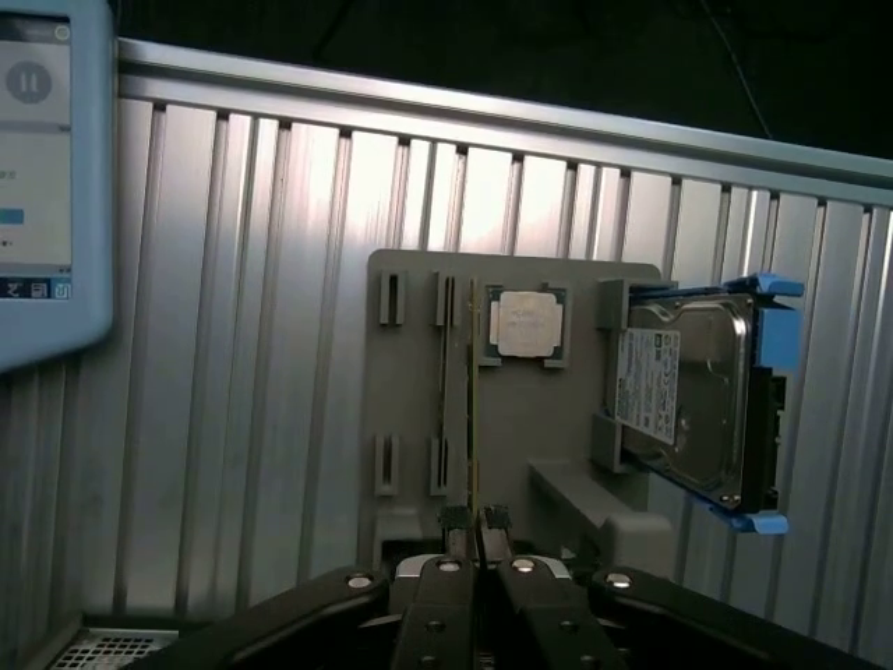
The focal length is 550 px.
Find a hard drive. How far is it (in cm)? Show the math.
Location: (699, 387)
Opposite edges: (691, 490), (709, 294)
Size in pixels = sqrt((709 - 691)^2 + (490 - 294)^2) = 197 px
Real size ≈ 10.0 cm
Depth = focal length * real size / size in pixels = 550 * 10.0 / 197 = 27.9 cm
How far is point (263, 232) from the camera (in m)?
0.36
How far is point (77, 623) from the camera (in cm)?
34.7
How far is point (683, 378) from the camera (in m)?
0.29
